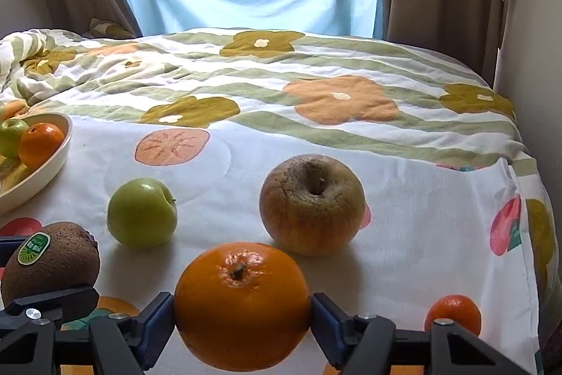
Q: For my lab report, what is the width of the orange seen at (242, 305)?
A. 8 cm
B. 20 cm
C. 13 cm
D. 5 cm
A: D
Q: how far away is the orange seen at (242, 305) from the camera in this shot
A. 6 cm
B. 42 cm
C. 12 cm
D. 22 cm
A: C
